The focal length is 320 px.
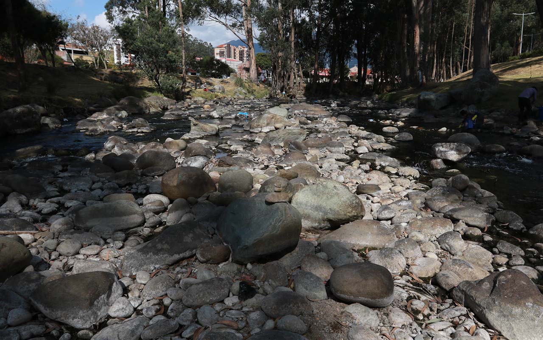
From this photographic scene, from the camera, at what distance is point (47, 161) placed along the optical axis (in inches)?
350

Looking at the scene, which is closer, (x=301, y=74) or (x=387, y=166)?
(x=387, y=166)

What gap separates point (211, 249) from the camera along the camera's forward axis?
4.00 m

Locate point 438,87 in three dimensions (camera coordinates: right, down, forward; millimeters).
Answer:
(11355, -5569, 21969)

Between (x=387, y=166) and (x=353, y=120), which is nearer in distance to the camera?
(x=387, y=166)

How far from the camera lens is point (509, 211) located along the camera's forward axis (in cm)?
527

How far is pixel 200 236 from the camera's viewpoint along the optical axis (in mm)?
4285

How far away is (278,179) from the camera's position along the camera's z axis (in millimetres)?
5492

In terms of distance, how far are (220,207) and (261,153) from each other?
179 inches

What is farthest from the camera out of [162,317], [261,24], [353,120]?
[261,24]

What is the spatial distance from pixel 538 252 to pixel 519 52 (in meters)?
49.0

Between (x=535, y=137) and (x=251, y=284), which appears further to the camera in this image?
(x=535, y=137)

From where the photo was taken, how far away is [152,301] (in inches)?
127

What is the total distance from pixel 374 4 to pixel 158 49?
20914mm

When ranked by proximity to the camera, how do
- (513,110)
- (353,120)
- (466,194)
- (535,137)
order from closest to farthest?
1. (466,194)
2. (535,137)
3. (513,110)
4. (353,120)

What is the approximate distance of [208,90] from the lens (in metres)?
32.5

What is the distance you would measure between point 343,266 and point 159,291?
6.36 feet

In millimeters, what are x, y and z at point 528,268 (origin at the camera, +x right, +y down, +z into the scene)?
(2997, 1144, 3771)

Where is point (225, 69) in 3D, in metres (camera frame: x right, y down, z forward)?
(-6.55, -14.20, 45.62)

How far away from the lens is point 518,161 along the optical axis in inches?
338

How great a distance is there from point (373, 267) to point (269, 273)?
1.14m

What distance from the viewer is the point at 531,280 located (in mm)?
3402

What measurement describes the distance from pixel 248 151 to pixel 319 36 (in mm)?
30588
